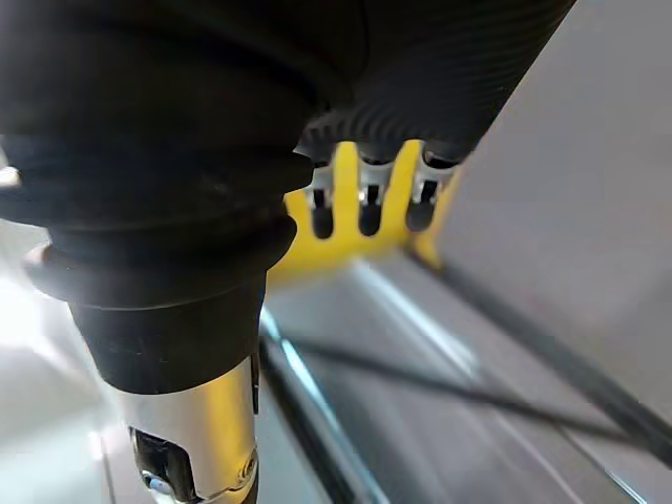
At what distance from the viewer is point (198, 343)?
66mm

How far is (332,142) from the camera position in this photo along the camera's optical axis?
9.8 centimetres

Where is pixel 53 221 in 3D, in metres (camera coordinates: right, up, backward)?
(-0.040, 0.006, -0.046)

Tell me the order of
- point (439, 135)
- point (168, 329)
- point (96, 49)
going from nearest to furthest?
point (96, 49) → point (168, 329) → point (439, 135)

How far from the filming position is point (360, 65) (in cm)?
6.1

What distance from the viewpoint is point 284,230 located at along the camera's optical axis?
0.230 feet

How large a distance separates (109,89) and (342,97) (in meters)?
0.043

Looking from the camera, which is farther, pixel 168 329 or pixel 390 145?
pixel 390 145

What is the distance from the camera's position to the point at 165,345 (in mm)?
64

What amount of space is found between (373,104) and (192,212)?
51mm

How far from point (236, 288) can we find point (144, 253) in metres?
0.018

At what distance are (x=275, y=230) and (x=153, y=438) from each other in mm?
58

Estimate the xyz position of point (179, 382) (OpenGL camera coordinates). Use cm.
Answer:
(-3.3, -2.6, -6.9)

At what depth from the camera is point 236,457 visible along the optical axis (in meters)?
0.090

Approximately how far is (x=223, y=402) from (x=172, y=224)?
0.165 ft

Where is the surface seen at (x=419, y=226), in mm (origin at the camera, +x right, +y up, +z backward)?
(46, 19, -162)

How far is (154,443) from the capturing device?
0.077 metres

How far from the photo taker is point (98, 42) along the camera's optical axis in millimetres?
36

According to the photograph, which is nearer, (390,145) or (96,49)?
(96,49)

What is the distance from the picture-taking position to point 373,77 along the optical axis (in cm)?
6.5

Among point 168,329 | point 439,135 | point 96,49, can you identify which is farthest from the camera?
point 439,135
